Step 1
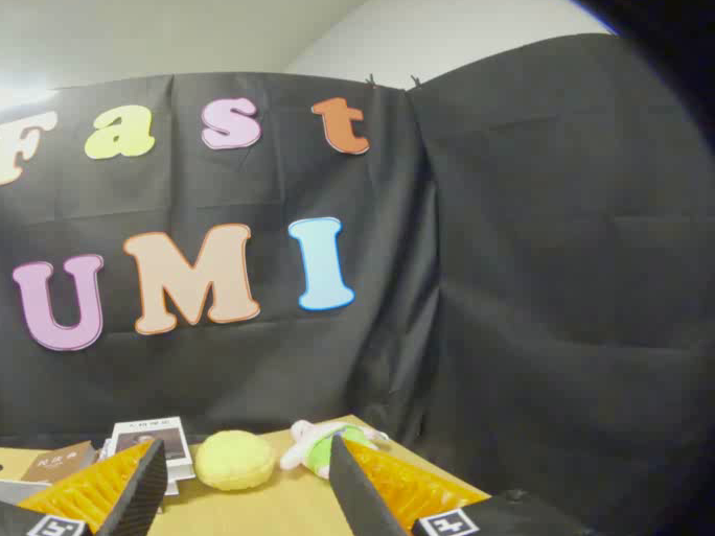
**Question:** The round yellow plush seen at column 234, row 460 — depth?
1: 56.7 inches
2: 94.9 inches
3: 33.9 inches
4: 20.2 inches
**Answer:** 4

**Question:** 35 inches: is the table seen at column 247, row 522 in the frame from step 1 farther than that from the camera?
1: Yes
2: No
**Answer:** 2

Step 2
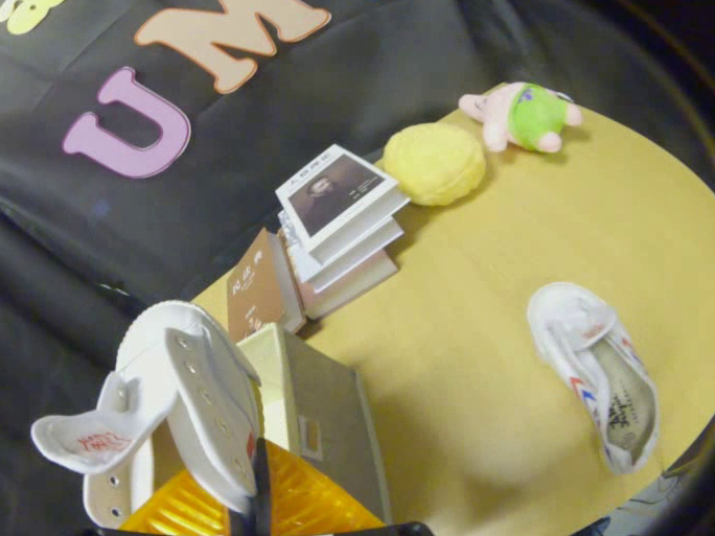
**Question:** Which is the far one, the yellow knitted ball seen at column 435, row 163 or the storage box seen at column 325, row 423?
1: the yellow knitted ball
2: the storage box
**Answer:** 1

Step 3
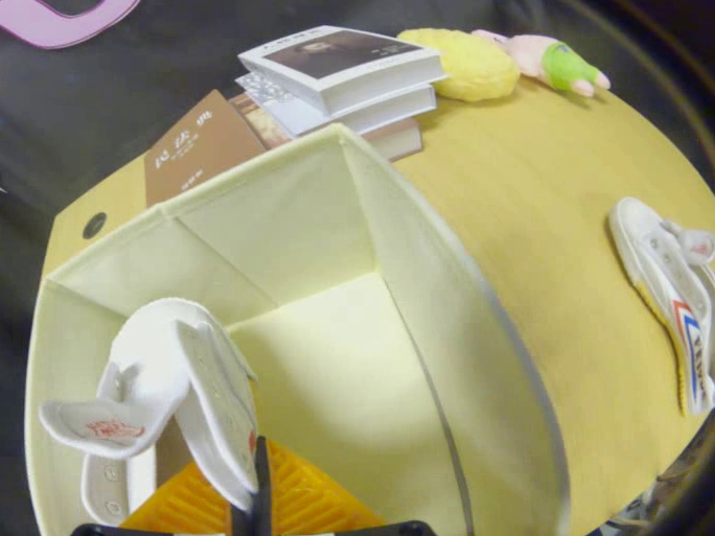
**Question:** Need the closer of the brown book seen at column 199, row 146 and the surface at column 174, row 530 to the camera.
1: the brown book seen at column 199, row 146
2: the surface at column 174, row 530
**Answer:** 2

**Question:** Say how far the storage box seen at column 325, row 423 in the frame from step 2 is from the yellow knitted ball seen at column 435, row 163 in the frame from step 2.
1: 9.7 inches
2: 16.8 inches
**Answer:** 2

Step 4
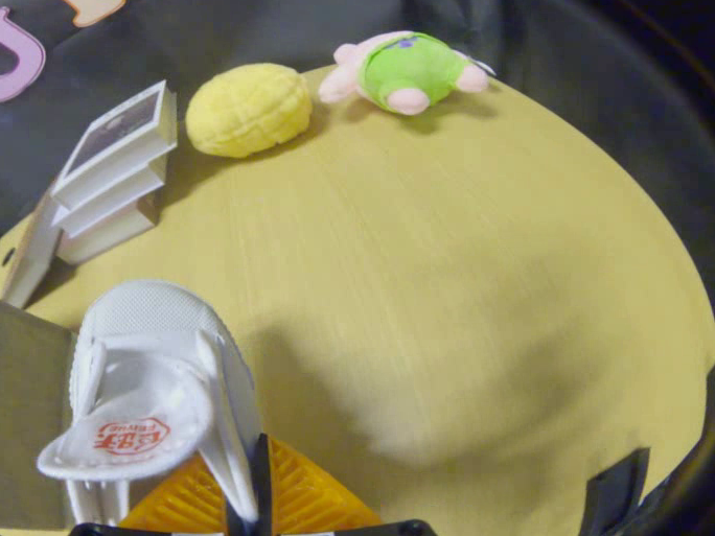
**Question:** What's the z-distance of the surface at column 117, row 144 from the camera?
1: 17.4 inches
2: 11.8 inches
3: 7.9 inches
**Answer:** 2

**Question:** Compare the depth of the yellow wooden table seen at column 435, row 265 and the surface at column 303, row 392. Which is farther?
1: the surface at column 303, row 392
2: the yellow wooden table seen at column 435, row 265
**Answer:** 2

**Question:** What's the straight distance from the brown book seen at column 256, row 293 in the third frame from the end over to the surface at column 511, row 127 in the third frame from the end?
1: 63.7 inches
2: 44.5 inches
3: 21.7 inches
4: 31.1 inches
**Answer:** 3

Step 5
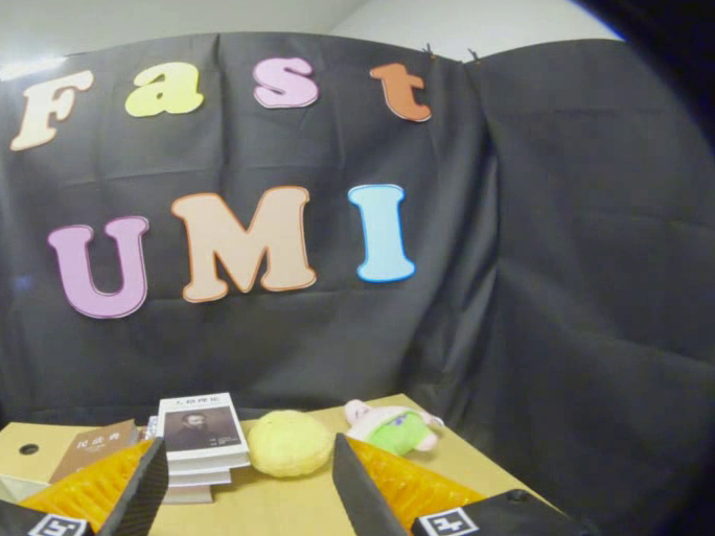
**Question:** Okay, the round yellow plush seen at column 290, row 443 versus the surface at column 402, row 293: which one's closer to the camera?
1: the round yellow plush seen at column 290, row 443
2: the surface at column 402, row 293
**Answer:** 1

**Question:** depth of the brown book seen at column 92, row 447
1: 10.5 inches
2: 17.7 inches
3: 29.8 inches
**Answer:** 2

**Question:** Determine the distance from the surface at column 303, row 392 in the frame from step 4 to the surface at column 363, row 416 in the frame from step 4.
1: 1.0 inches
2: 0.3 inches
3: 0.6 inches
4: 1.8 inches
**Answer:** 4

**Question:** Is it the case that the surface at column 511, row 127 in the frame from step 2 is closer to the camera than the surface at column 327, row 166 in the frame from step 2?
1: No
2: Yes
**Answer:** 2

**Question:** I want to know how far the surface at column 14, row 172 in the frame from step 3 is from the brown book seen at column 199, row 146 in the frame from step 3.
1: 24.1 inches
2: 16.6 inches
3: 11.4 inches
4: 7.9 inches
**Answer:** 1

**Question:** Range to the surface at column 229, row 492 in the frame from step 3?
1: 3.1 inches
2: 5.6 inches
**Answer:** 1

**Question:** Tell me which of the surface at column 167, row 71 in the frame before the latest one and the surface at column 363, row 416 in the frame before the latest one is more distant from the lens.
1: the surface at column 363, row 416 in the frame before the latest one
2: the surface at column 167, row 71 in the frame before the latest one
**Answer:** 2

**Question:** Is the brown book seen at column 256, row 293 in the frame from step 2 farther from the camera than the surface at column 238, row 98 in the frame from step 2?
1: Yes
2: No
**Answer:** 2

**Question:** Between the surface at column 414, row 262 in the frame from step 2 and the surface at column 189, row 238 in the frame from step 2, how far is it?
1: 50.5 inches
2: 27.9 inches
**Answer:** 2

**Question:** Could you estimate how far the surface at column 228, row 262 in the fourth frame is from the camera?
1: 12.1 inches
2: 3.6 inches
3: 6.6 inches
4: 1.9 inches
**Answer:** 1

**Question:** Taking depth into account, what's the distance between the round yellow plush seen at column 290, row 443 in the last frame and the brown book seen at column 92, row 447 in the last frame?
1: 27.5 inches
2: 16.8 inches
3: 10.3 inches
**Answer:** 2

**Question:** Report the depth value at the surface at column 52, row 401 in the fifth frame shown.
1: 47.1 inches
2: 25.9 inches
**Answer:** 2

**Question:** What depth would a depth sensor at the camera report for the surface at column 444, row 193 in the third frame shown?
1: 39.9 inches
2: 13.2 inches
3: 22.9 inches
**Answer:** 2

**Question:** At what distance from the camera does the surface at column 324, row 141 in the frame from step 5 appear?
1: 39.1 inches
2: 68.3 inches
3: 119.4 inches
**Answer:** 1

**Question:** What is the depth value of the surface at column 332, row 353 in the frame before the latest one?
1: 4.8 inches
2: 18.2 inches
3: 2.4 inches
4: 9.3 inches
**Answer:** 4

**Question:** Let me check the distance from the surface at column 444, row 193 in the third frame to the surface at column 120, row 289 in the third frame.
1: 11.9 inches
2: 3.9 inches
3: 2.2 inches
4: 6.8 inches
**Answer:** 1

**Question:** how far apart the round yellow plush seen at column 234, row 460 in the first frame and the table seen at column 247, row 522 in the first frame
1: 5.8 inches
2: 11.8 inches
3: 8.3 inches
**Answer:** 1

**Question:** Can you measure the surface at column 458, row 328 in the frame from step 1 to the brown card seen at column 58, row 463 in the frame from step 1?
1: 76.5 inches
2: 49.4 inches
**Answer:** 2

